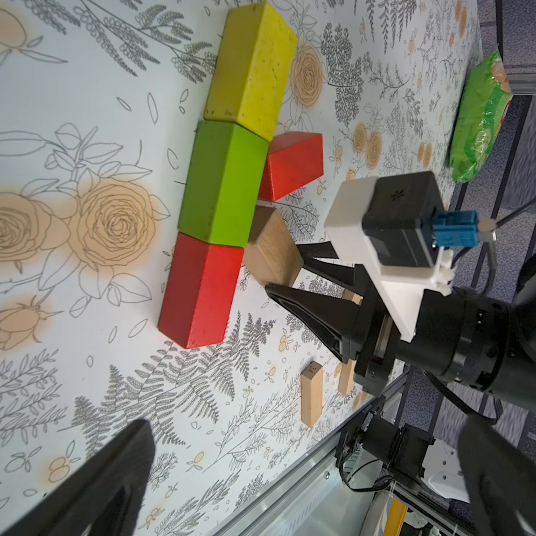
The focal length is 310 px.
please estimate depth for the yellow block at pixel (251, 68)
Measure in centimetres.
Depth: 16.3 centimetres.
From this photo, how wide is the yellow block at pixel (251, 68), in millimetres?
Around 40 millimetres across.
